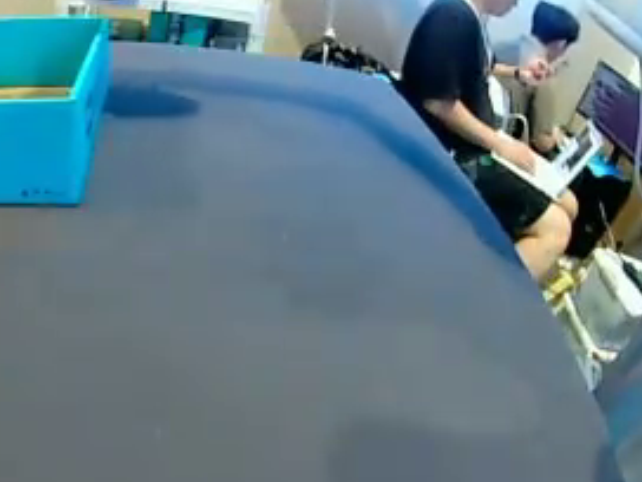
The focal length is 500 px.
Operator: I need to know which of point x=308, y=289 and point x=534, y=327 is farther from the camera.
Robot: point x=534, y=327
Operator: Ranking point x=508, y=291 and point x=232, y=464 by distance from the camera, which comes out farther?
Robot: point x=508, y=291
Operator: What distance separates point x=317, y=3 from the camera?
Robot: 217.9 centimeters
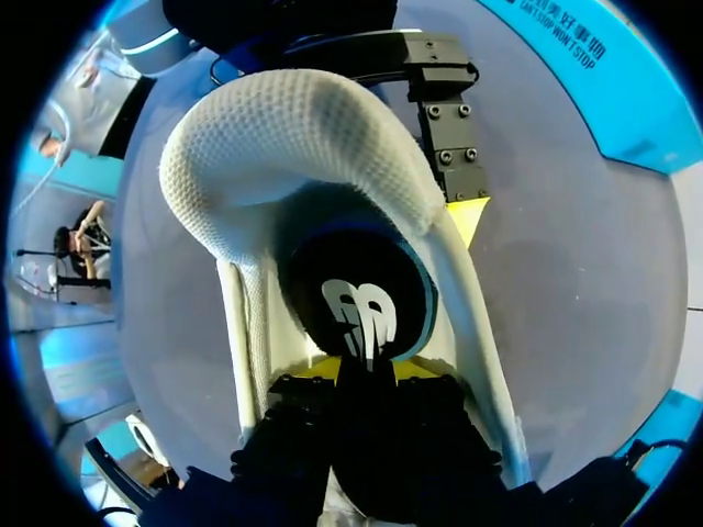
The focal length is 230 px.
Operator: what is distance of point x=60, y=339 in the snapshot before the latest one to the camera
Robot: 38.9 centimeters
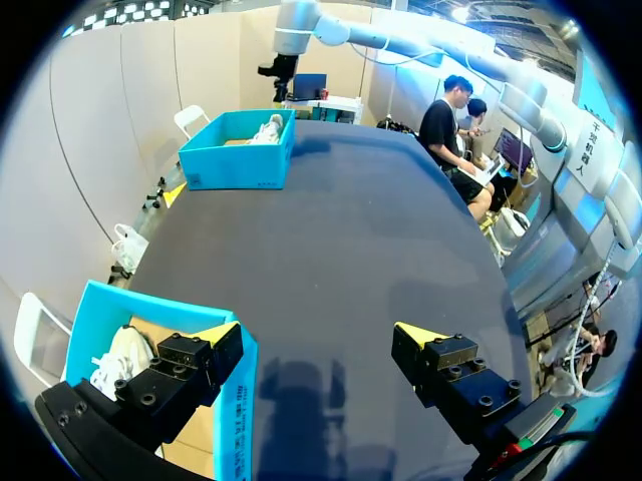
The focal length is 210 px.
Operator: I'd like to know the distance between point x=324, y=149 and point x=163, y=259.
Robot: 66.7 centimeters
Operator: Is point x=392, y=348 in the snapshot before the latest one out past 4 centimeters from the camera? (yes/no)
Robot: yes
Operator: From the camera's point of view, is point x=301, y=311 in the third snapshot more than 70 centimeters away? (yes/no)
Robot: no
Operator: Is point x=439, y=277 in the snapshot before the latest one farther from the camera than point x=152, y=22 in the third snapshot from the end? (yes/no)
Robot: no
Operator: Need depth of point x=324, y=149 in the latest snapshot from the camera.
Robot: 76.4 centimeters
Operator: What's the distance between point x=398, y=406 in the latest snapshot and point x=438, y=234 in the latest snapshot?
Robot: 44.0 centimeters
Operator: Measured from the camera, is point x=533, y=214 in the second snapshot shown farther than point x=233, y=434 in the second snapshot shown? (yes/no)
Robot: no
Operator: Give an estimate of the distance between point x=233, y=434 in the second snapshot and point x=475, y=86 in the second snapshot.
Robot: 37.5 centimeters
